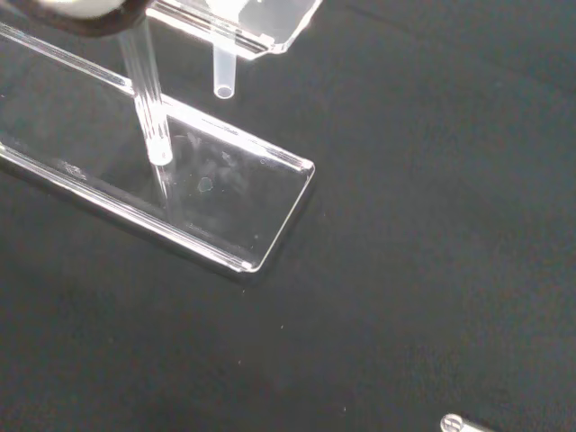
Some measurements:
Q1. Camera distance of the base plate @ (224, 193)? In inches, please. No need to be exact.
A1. 15 inches

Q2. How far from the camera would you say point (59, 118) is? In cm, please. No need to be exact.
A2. 40 centimetres

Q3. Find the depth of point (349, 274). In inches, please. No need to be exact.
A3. 14 inches

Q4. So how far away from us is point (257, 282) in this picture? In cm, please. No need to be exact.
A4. 36 centimetres

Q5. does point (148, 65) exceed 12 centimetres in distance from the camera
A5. yes

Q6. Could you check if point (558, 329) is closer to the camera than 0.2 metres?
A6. no

